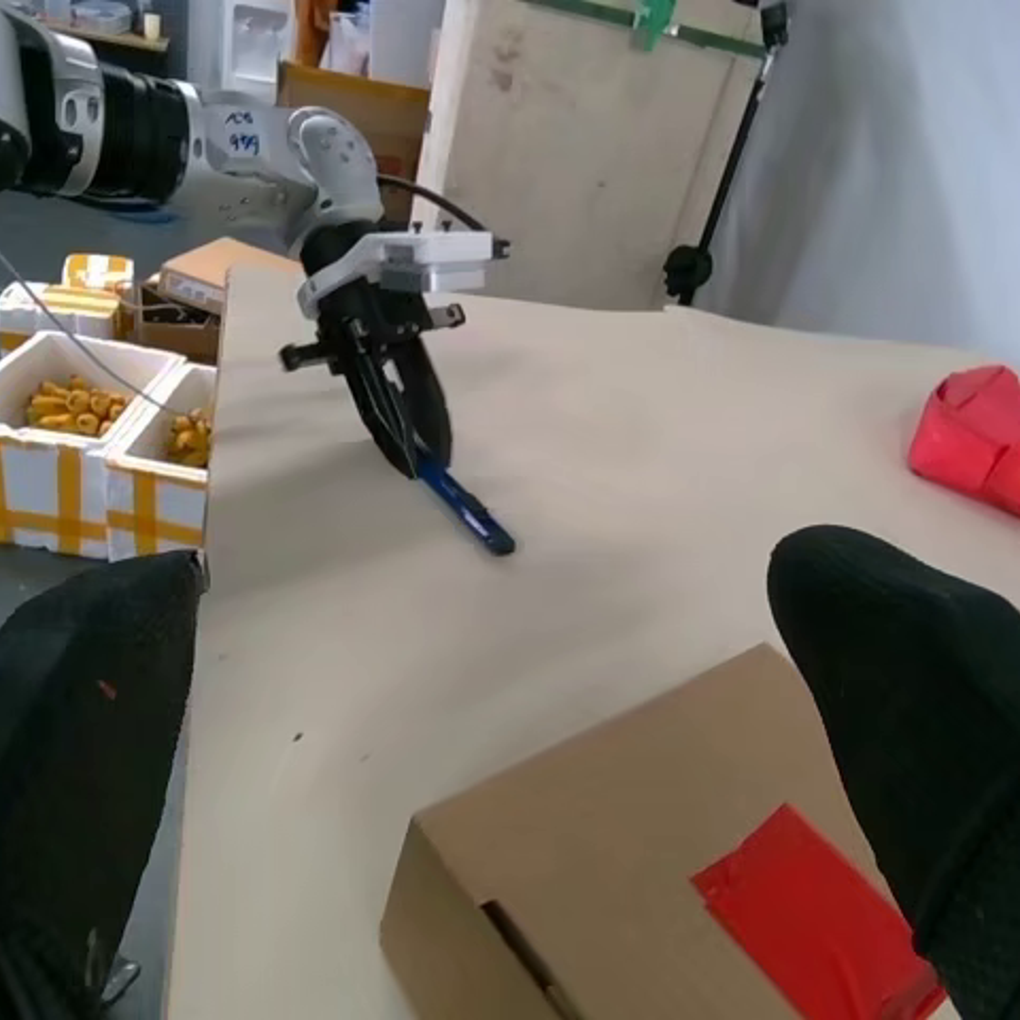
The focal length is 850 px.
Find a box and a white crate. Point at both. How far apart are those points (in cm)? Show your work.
Box: at (542, 897), depth: about 18.6 cm
White crate: at (13, 483), depth: about 128.3 cm
Difference in the image plane: about 69.4 cm
Depth difference = 128.3 - 18.6 = 109.7 cm
Total distance = sqrt(difference in the image plane^2 + depth difference^2) = sqrt(69.4^2 + 109.7^2) = 129.8 cm
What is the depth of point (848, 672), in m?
0.084
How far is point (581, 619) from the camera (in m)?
0.373
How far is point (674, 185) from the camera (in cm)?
110.9
